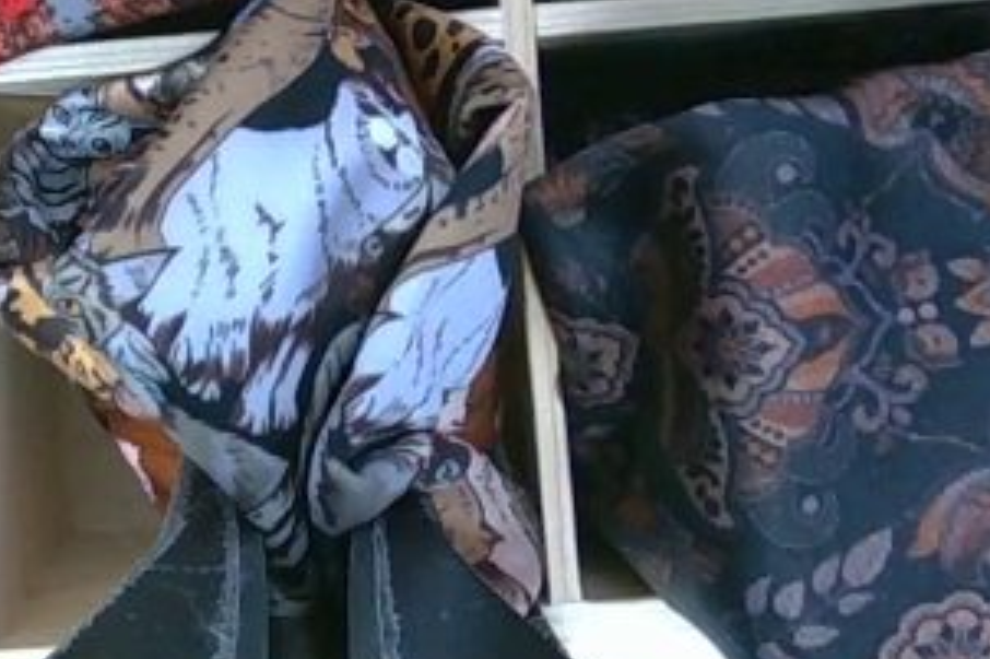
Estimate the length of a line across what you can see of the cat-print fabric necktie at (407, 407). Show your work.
Physical size ≈ 7.1 cm
Edges: (168, 70), (540, 593)
Apparent size = √((540 - 168)² + (593 - 70)²) = 642 px
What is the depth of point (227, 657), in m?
0.085
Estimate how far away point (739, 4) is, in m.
0.154
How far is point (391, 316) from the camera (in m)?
0.119
